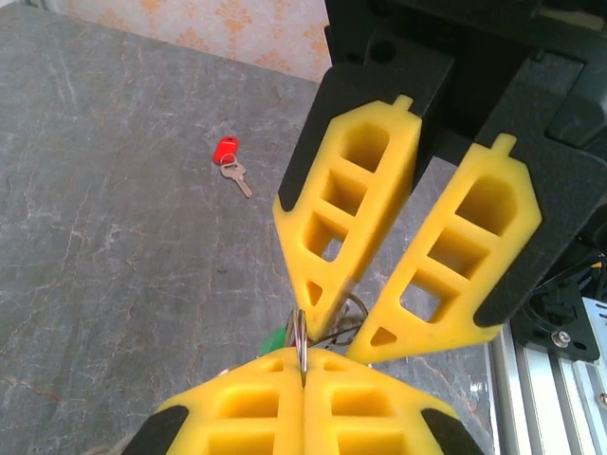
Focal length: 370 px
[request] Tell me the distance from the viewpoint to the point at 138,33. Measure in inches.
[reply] 25 in.
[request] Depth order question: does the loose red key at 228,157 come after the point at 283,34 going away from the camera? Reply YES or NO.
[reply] NO.
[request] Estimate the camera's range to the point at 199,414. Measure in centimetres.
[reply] 6 cm.
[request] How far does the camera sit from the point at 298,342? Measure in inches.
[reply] 3 in.
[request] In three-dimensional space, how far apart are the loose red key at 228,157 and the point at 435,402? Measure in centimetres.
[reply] 37 cm.
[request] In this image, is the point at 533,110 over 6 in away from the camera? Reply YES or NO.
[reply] NO.
